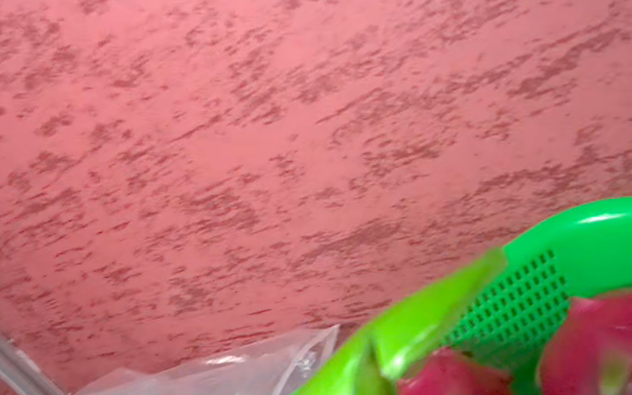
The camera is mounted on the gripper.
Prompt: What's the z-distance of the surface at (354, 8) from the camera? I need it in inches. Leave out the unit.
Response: 15.2

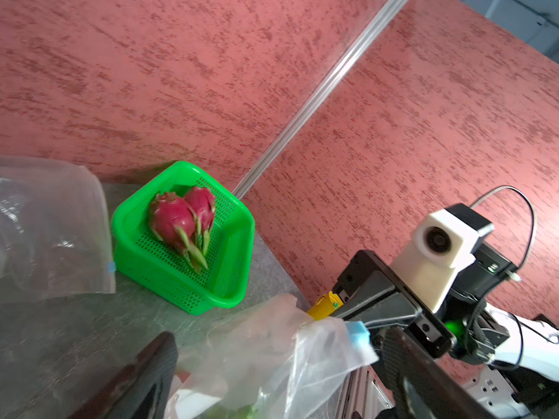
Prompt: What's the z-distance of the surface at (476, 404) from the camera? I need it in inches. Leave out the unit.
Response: 2.4

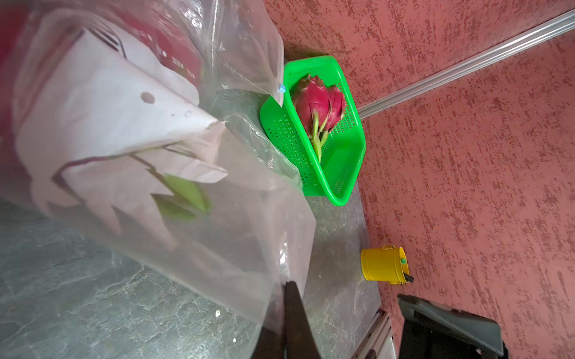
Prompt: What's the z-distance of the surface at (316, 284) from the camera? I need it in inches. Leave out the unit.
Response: 17.1

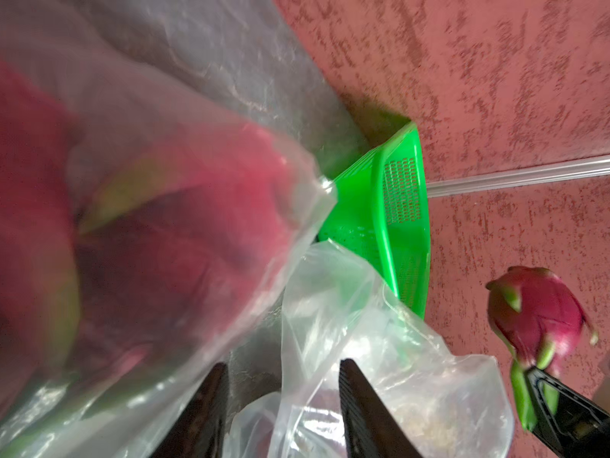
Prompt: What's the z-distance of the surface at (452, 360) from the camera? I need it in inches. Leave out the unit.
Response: 9.0

